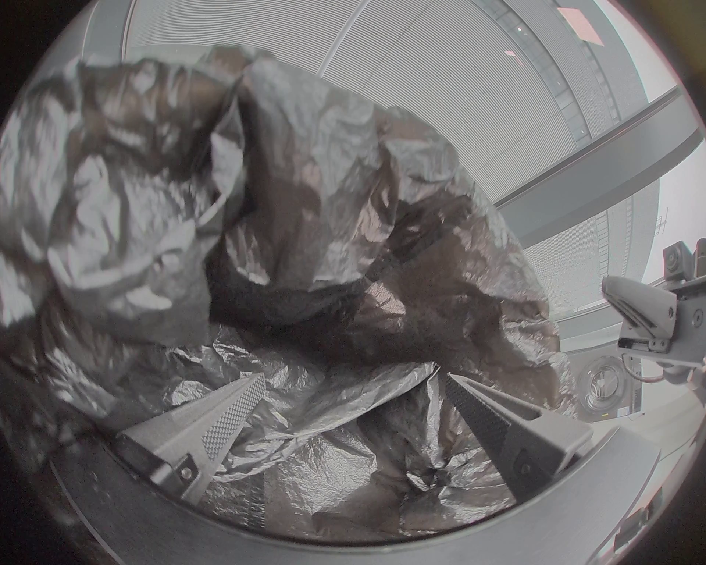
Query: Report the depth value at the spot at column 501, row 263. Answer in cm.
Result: about 9.1 centimeters
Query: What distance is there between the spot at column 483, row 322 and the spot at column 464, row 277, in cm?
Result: about 3.3 centimeters
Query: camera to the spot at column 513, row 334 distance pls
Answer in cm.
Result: about 9.5 centimeters
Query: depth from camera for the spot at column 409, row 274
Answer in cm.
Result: about 11.2 centimeters
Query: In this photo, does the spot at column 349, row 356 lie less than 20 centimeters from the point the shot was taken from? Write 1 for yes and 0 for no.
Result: 1
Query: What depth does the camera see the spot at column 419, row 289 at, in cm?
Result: about 11.4 centimeters
